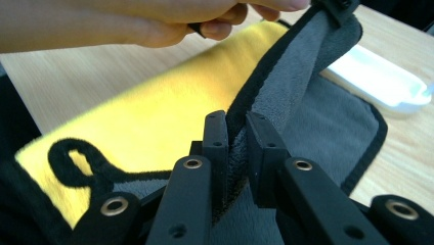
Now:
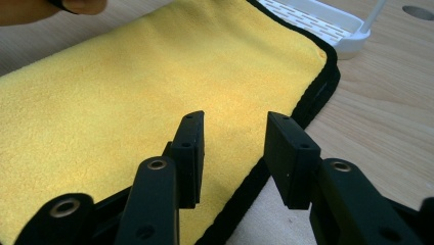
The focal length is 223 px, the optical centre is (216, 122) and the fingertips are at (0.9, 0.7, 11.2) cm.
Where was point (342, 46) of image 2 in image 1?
[400, 107]
